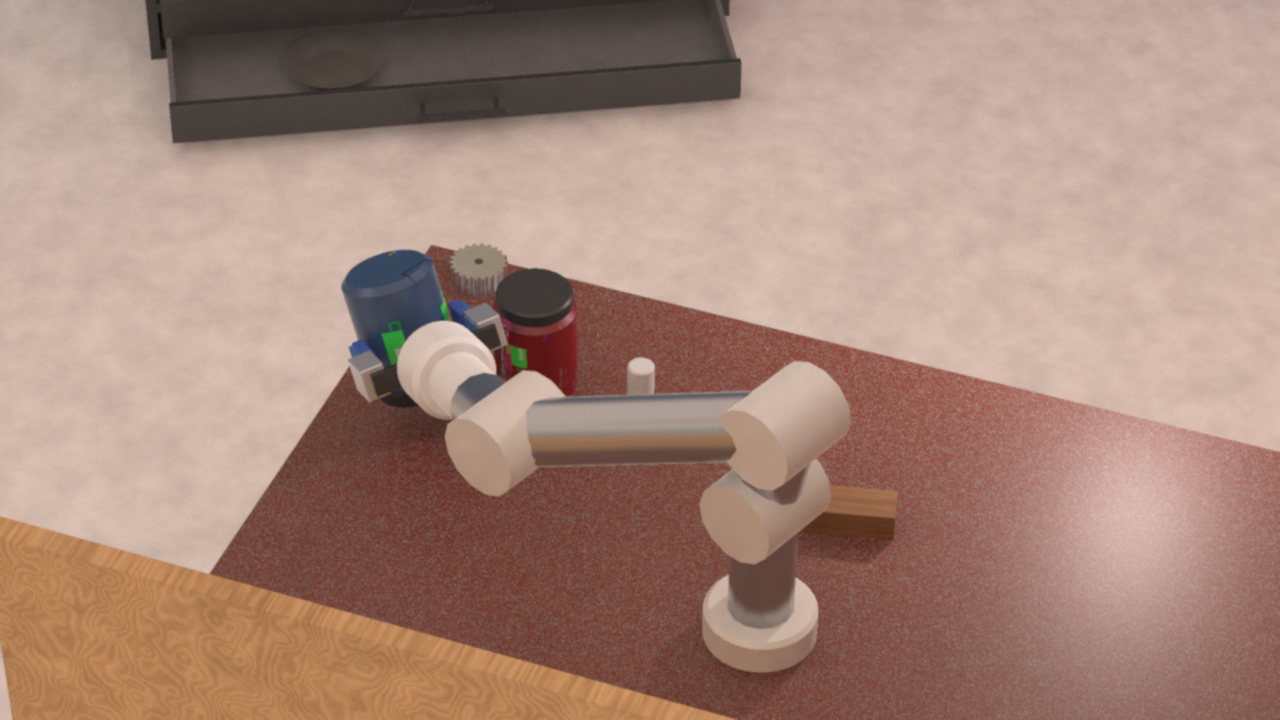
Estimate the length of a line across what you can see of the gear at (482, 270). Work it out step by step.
Physical size ≈ 5.4 cm
Endpoints: (450, 270), (507, 270)
Apparent size = 507 - 450 = 57 px
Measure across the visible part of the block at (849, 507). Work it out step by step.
Physical size ≈ 4.3 cm
Endpoints: (847, 535), (851, 487)
Apparent size = sqrt((851 - 847)^2 + (535 - 487)^2) = 48 px
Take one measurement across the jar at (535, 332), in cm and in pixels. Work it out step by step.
Physical size ≈ 6.6 cm
Endpoints: (504, 332), (576, 332)
Apparent size = 576 - 504 = 72 px
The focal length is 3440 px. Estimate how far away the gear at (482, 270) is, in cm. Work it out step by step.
Depth = focal length * physical size / apparent size = 3440 * 5.4 / 57 = 325.9 cm
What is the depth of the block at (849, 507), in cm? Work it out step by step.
Depth = focal length * physical size / apparent size = 3440 * 4.3 / 48 = 308.2 cm
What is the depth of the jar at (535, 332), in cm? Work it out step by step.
Depth = focal length * physical size / apparent size = 3440 * 6.6 / 72 = 315.3 cm
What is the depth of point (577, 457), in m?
2.79
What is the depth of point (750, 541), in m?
2.79
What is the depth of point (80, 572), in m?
2.54
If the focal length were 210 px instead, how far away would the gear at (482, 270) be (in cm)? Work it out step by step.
Depth = focal length * physical size / apparent size = 210 * 5.4 / 57 = 19.9 cm
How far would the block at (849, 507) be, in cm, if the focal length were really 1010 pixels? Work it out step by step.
Depth = focal length * physical size / apparent size = 1010 * 4.3 / 48 = 90.5 cm
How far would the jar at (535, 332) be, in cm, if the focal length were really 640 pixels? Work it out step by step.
Depth = focal length * physical size / apparent size = 640 * 6.6 / 72 = 58.7 cm
